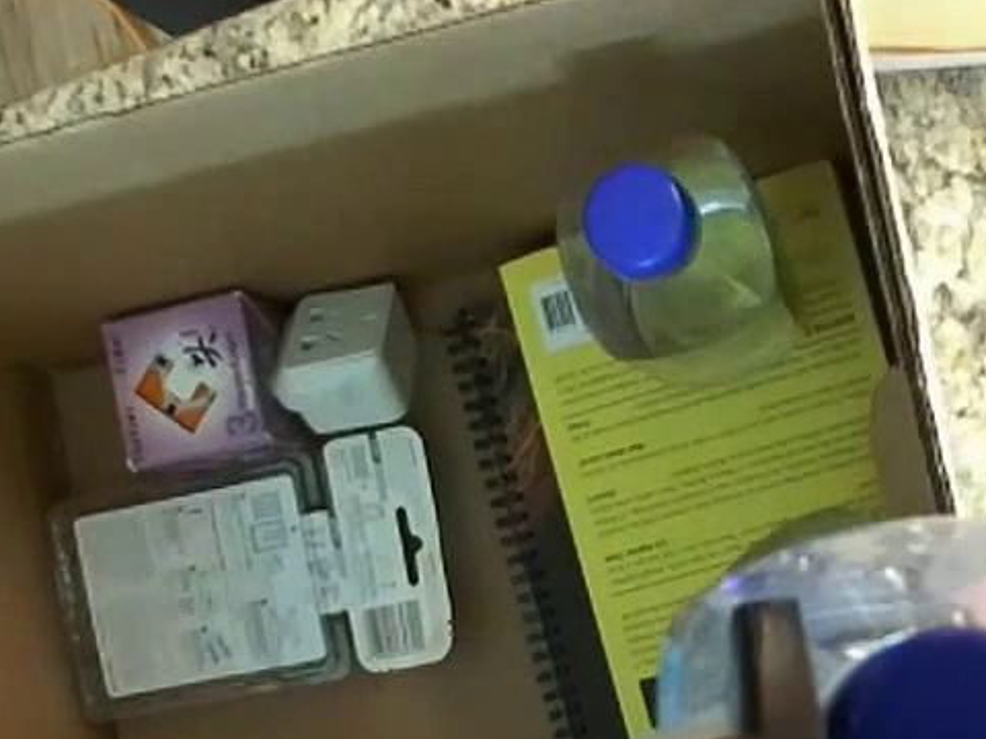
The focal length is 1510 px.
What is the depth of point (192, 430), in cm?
59.6
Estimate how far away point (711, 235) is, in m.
0.439
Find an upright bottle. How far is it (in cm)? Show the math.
Pixel: (713, 294)
Edges: (570, 285), (769, 232)
Size in the image = √((769 − 570)² + (285 − 232)²) = 206 px
Actual size ≈ 6.3 cm
Depth = focal length × actual size / size in the image = 1510 × 6.3 / 206 = 46.2 cm
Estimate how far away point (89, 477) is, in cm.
67.1
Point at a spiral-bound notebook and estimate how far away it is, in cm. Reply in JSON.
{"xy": [695, 479], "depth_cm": 59.1}
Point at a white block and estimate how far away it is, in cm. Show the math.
Pixel: (350, 364)
Edges: (272, 374), (415, 348)
Size in the image = √((415 − 272)² + (374 − 348)²) = 145 px
Actual size ≈ 5.8 cm
Depth = focal length × actual size / size in the image = 1510 × 5.8 / 145 = 60.4 cm
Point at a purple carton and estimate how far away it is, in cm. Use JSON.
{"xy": [187, 382], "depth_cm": 59.5}
